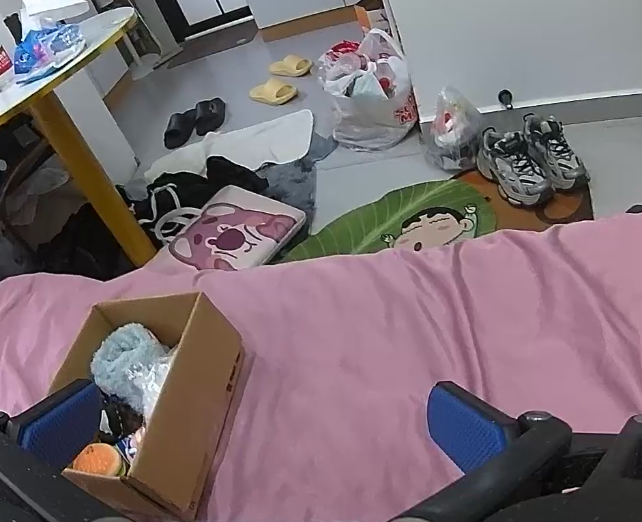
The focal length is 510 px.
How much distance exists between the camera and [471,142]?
1.260m

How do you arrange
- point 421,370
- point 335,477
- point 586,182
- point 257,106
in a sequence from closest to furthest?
point 335,477 → point 421,370 → point 586,182 → point 257,106

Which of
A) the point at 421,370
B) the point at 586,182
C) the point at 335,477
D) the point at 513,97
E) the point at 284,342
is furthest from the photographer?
the point at 513,97

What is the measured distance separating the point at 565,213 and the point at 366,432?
2.976 ft

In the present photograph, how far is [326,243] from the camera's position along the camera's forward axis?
1274 mm

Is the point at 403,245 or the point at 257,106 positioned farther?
the point at 257,106

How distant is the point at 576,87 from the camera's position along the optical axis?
1.262 meters

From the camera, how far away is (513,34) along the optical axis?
1.200 m

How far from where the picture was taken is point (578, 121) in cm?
130.9

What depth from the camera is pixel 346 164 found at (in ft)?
4.893

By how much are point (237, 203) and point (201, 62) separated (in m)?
1.623

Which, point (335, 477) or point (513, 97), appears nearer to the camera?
point (335, 477)

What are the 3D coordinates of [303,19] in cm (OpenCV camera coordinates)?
(-6.5, -121.3, 236.6)

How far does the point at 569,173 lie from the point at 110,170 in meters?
1.528

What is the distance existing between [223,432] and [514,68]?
124.0cm

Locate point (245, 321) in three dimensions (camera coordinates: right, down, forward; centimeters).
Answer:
(-8.0, 6.5, 54.4)

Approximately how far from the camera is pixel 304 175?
4.932ft

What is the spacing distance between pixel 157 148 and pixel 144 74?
1124 millimetres

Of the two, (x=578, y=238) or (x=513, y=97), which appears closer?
(x=578, y=238)

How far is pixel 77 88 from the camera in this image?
160.5 centimetres

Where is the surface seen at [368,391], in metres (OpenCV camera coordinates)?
(0.043, 0.116, 0.445)

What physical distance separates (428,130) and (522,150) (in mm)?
326

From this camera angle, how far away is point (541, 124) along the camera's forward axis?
1.147 meters
